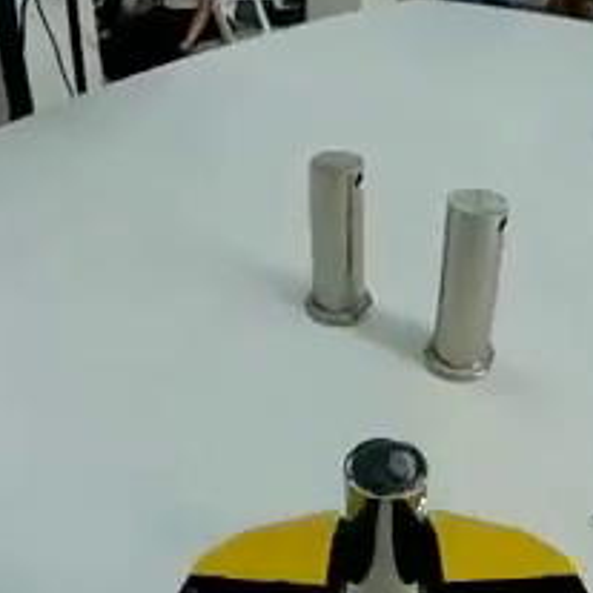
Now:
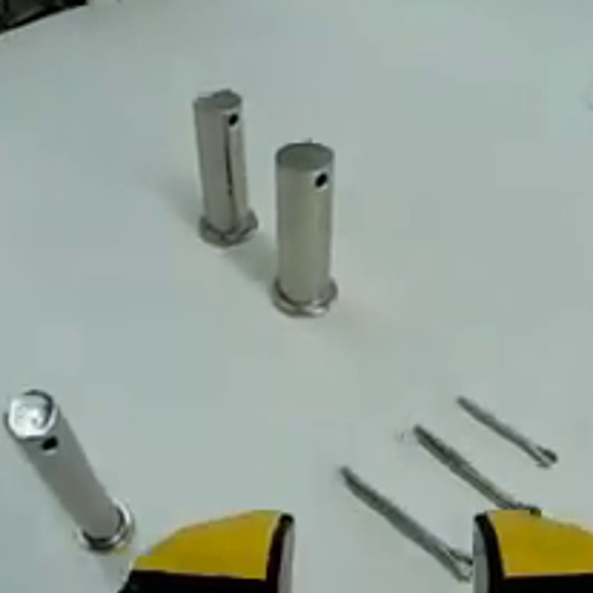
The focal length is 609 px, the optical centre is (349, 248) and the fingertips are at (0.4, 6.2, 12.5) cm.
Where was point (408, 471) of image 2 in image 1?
out of view
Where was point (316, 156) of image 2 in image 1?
[490, 201]
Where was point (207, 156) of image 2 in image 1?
[322, 224]
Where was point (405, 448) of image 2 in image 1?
out of view
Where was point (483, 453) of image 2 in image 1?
out of view
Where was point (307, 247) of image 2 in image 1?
[475, 303]
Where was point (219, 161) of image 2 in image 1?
[337, 229]
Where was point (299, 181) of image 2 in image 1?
[475, 228]
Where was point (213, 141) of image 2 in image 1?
[331, 207]
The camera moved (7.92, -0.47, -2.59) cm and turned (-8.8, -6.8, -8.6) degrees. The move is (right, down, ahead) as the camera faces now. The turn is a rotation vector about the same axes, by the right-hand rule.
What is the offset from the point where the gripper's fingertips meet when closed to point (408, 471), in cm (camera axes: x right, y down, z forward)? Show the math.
Same point in image 1: out of view, so can't triangulate
Depth by eye ≈ 18.2 cm
Right of the camera ≈ 1.9 cm
Down from the camera ≈ 7.0 cm
From the fingertips = (right, down, depth) − fingertips = (1.9, 7.0, 18.2) − (0.4, 6.2, 12.5) = (1.5, 0.8, 5.7) cm
Would the fingertips close on that exact spot? no
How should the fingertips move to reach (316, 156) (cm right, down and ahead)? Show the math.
Same point in image 1: (490, 201)
Lens distortion: small
With the camera's turn undone = (490, 201) rotated by (8.8, 6.8, 8.6) degrees = (586, 131)
Disparity in x = 586 − 316 = 270 px
Pixels from centre = 586 − 349 = 237 px
Depth = (focal length × move right − pixels from centre × move ahead) ÷ disparity = (609 × 7.92 − 237 × (-2.59)) ÷ 270 = (4823.28 − (-613.83)) ÷ 270 = 5437.11 ÷ 270 = 20.1 cm
Right of the camera = (x − centre x) × depth ÷ focal length = (316 − 349) × 20.1 ÷ 609 = -1.1 cm
Down from the camera = (y − centre y) × depth ÷ focal length = (156 − 248) × 20.1 ÷ 609 = -3.0 cm
From the fingertips = (right, down, depth) − fingertips = (-1.1, -3.0, 20.1) − (0.4, 6.2, 12.5) = (-1.5, -9.2, 7.6) cm
Would the fingertips close on that exact spot? no
